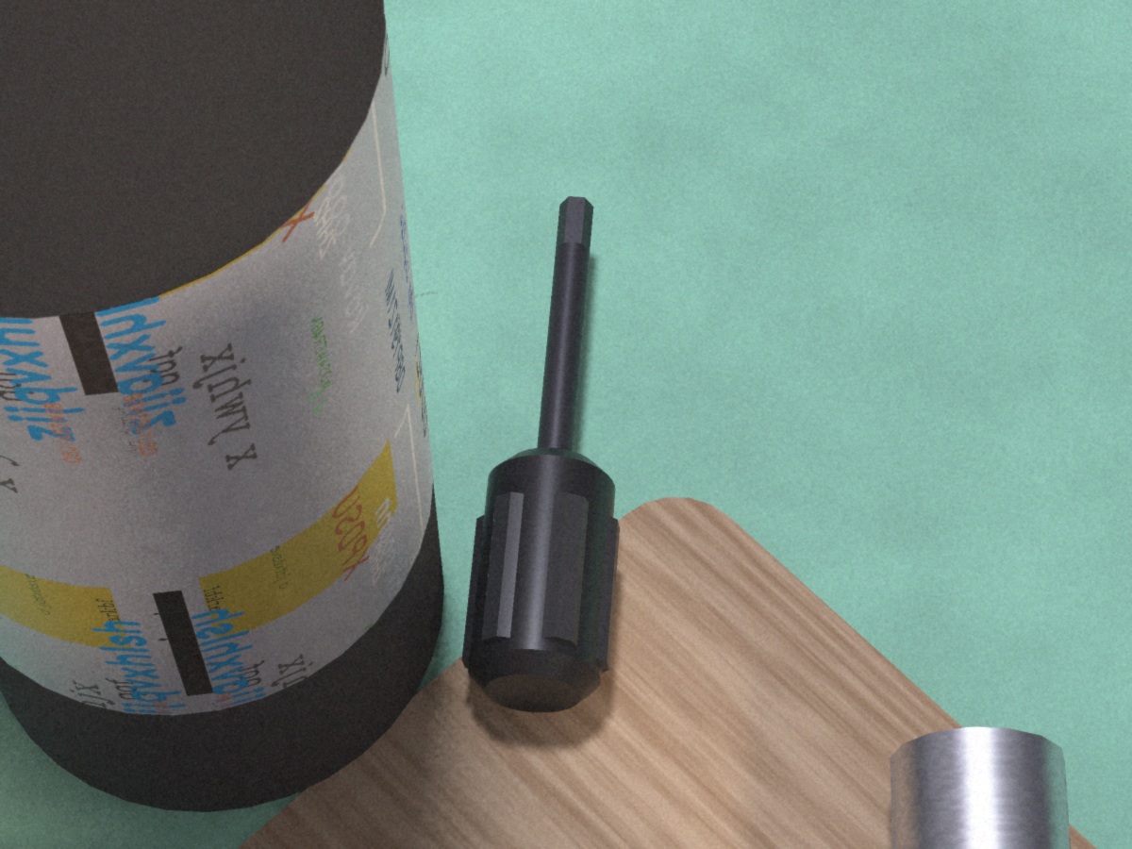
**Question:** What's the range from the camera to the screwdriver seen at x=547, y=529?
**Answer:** 0.405 meters

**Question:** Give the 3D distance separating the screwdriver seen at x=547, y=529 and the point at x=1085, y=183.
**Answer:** 0.130 meters

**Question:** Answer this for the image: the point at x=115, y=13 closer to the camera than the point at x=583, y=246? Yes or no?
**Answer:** Yes

